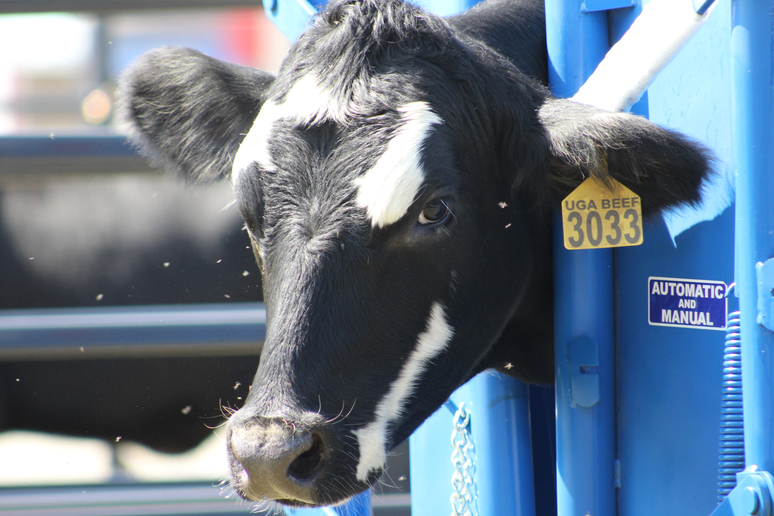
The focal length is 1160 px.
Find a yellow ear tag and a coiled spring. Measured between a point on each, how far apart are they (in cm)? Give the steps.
Yellow ear tag: pixel (601, 216), depth ≈ 115.9 cm
Coiled spring: pixel (731, 412), depth ≈ 108.1 cm
Offset across the image ≈ 21.5 cm
Depth offset = 115.9 - 108.1 = 7.8 cm
Distance = sqrt(offset across the image^2 + depth offset^2) = sqrt(21.5^2 + 7.8^2) = 22.9 cm
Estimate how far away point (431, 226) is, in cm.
111.5
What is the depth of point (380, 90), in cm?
113.2
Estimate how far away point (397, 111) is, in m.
1.12
